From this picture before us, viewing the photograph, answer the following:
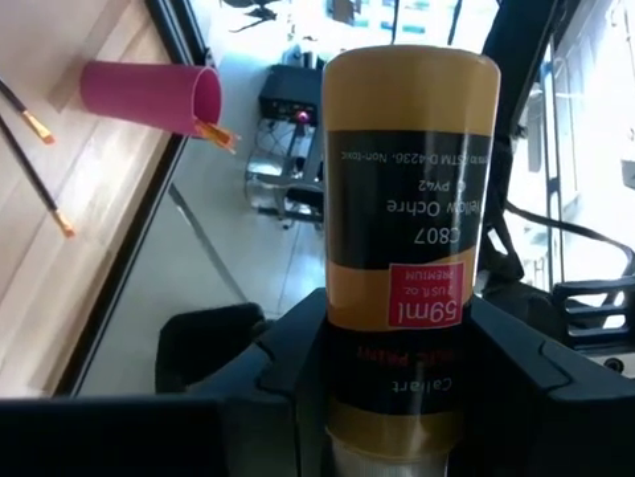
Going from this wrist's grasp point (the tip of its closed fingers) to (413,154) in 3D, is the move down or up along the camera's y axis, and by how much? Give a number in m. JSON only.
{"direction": "up", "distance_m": 0.032}

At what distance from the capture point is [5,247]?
1.367 ft

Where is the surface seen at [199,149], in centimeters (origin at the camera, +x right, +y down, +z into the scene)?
(-69.2, -52.9, 260.9)

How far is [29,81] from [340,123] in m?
0.443

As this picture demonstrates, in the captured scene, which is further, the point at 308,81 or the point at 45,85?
the point at 308,81

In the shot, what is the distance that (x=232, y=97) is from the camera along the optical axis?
2960 millimetres

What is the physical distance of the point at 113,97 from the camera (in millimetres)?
468

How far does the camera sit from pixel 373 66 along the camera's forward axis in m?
0.073

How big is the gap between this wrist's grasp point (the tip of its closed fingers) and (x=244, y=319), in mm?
77

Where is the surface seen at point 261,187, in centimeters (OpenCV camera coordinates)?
(-48.3, -44.9, 384.5)

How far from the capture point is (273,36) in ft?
11.594

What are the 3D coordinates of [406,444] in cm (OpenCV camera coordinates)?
(1.7, 4.0, 8.2)

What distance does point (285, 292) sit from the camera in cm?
524.7

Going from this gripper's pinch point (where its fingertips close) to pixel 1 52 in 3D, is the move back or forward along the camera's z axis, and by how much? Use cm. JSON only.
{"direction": "forward", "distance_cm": 27.5}

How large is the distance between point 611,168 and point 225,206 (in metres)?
2.966

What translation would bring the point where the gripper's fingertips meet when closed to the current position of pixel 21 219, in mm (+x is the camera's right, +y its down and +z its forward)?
(-298, -36, 321)

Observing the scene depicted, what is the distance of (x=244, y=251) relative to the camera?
3657 millimetres

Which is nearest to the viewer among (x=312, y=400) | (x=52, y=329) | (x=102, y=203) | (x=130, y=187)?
(x=312, y=400)

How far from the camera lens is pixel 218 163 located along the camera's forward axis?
2.934 m

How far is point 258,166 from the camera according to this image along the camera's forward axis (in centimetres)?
362.6

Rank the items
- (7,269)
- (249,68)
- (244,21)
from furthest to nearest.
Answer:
(249,68)
(244,21)
(7,269)

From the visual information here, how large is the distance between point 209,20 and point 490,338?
0.755m

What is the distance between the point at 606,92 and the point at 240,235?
3.325 m

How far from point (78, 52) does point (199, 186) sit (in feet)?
7.517

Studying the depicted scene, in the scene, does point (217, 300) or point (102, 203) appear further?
point (217, 300)

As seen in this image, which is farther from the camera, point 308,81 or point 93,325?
point 308,81

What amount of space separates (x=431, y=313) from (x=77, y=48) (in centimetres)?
50.9
